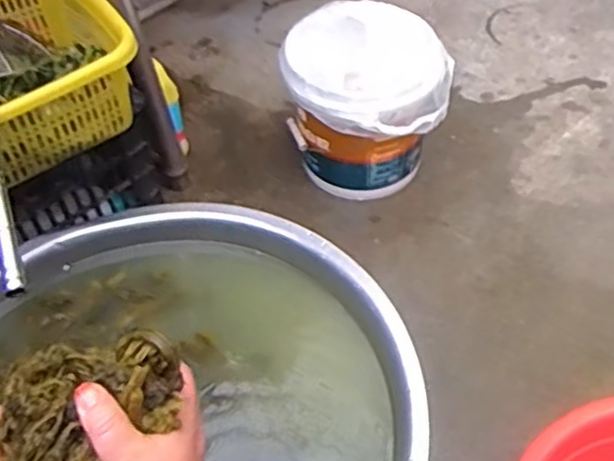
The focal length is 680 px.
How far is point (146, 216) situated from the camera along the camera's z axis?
3.357 feet

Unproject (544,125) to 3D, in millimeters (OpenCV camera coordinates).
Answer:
(480, -212, 1318)

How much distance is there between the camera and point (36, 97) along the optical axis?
2.784 ft

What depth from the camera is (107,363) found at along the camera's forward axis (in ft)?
1.56

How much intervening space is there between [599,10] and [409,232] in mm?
839

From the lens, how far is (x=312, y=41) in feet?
3.83

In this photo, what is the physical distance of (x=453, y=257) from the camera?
1143mm

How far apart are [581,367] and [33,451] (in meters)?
0.81

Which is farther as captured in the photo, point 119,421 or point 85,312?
point 85,312

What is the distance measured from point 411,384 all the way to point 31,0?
0.75 meters

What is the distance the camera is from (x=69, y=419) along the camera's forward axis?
1.471 ft

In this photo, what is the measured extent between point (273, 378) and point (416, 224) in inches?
16.42

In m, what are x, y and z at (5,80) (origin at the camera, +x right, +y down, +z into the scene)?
(-0.380, -0.194, 0.898)

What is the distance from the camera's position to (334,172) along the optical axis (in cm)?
120.2

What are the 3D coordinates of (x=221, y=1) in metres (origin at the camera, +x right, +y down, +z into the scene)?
(-0.202, -0.555, 1.640)

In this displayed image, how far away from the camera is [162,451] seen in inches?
17.70

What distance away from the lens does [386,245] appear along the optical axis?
3.812 feet

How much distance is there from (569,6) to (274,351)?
45.72 inches

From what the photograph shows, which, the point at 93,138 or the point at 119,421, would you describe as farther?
the point at 93,138

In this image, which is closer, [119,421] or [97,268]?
[119,421]

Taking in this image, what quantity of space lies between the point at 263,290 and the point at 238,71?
2.128 ft
